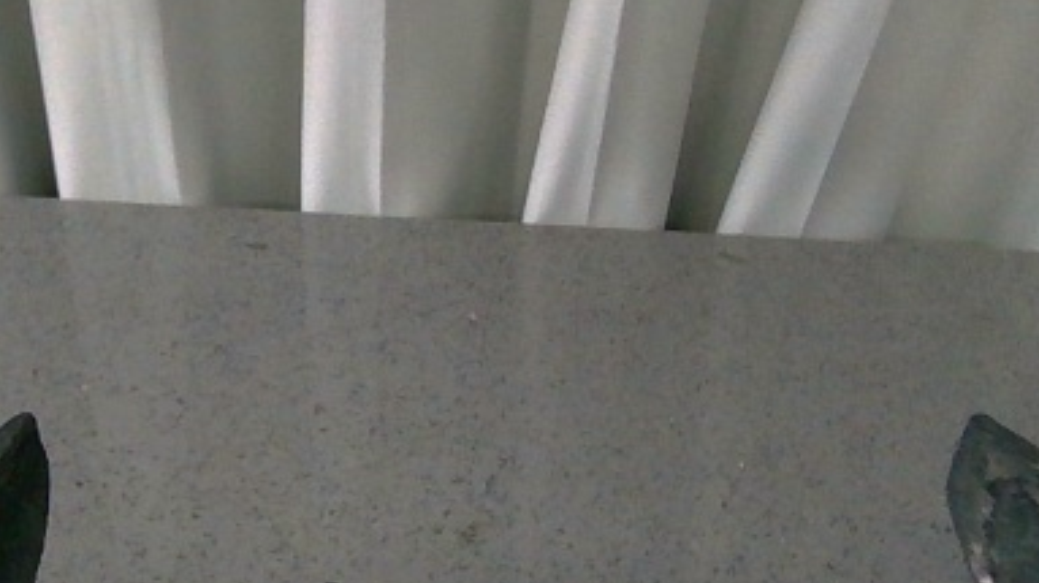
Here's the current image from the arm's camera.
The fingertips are 26.4 cm off the table.
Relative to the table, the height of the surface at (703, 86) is 8.8 cm.
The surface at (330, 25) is 12.6 cm above the table.
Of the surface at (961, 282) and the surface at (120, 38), the surface at (961, 282) is lower.
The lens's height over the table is 33.5 cm.
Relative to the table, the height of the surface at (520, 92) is 7.3 cm.
